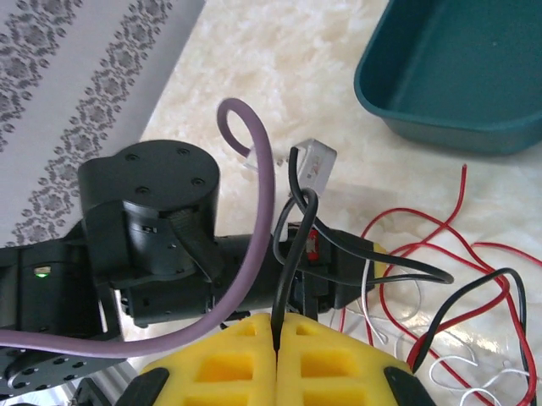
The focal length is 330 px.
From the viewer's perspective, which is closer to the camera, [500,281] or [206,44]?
[500,281]

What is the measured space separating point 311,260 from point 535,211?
0.18m

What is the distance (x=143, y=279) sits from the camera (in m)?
0.19

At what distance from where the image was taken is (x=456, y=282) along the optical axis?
259 millimetres

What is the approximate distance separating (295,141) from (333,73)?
0.10 meters

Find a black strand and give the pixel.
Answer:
[296, 247]

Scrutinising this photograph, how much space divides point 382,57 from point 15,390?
14.42 inches

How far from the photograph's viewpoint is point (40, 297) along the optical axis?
0.18m

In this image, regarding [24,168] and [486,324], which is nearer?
[486,324]

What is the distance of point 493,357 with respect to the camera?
0.23 meters

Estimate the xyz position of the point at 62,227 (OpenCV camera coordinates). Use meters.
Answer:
(-0.384, 0.038, 0.607)

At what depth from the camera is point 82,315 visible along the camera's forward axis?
0.600 ft

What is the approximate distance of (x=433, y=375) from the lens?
24.6 centimetres

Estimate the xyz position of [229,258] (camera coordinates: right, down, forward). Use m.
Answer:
(-0.027, 0.034, 0.221)

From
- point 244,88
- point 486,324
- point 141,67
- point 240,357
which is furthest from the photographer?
point 141,67

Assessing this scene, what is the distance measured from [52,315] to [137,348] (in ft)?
0.20

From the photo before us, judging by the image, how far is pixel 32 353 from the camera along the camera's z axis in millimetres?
167

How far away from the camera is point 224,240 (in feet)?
0.77
